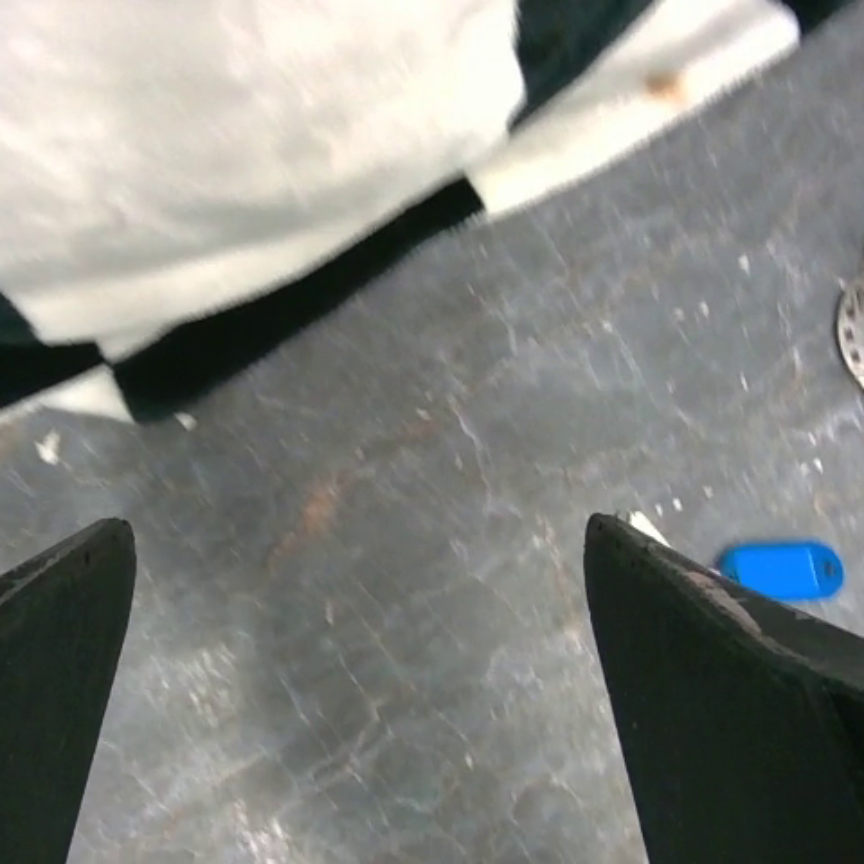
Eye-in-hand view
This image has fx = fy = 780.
sideways offset the blue key vs gripper
[metres] 0.160 meters to the right
Question for the scene: gripper goes 0.1 meters ahead in its facing direction — is the blue key still beyond it? Nope
